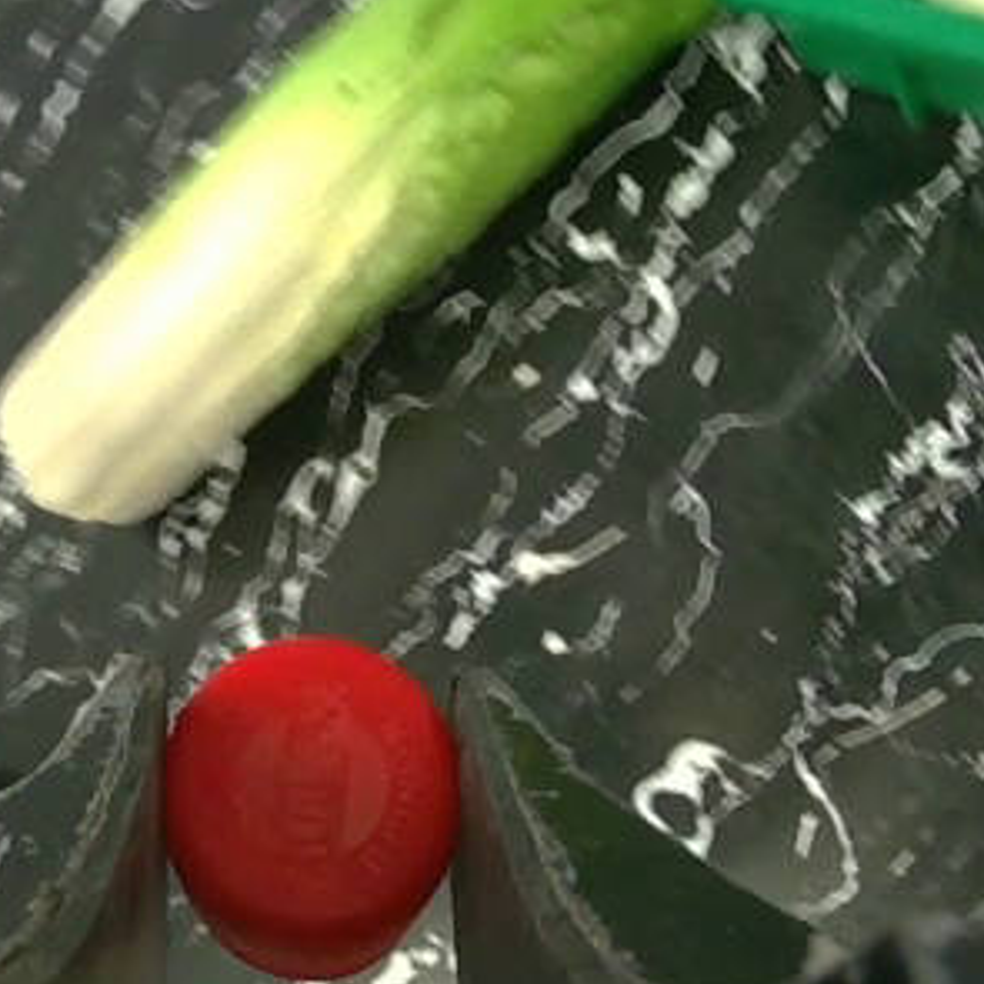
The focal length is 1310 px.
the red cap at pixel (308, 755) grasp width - 2 centimeters.
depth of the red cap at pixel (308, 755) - 12 centimeters.
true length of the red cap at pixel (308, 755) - 3 centimeters.
